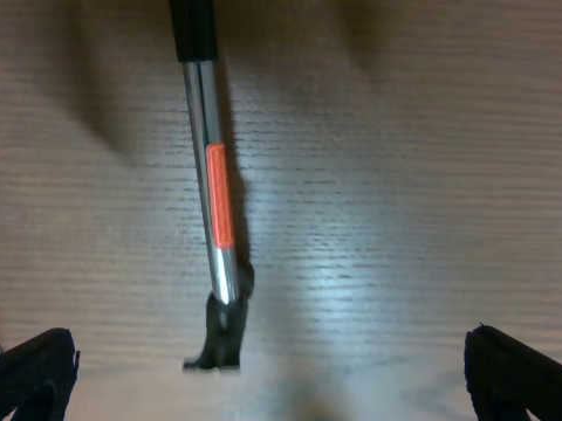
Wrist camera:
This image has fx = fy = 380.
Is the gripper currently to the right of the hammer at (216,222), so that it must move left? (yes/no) yes
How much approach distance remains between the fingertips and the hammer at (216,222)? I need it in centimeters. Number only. 3.7
